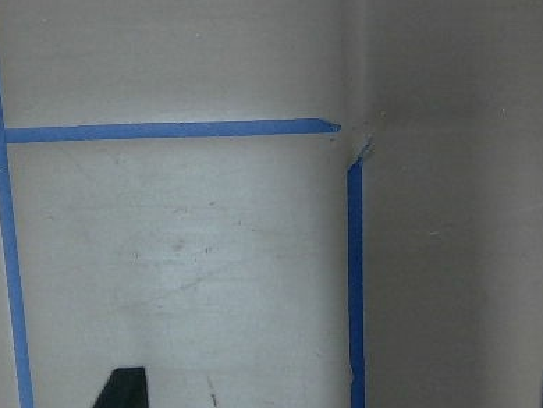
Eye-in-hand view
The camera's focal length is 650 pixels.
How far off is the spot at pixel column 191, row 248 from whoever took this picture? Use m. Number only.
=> 0.453
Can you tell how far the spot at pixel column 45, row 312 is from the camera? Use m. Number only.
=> 0.472
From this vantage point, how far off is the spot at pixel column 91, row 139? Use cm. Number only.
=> 44.0
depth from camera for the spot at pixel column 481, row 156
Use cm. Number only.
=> 42.4
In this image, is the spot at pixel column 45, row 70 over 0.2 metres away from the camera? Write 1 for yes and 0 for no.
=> 1
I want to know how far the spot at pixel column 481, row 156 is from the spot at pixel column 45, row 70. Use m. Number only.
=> 0.293
